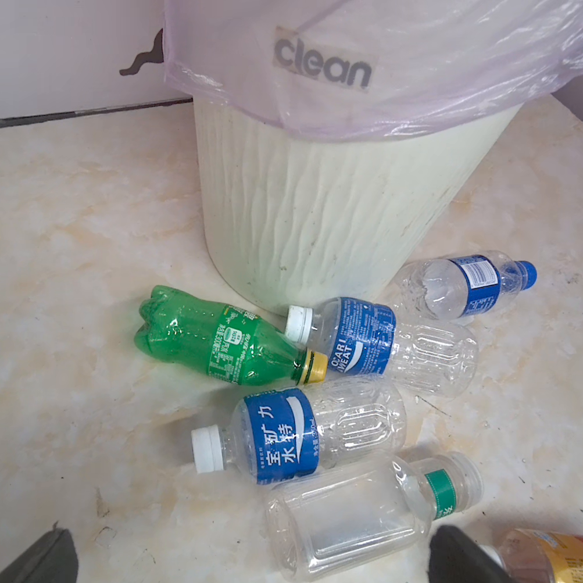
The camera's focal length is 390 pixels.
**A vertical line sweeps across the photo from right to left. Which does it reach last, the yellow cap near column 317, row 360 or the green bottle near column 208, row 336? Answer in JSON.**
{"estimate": "the green bottle"}

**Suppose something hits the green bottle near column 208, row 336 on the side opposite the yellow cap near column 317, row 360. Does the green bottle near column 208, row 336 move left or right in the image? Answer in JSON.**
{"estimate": "right"}

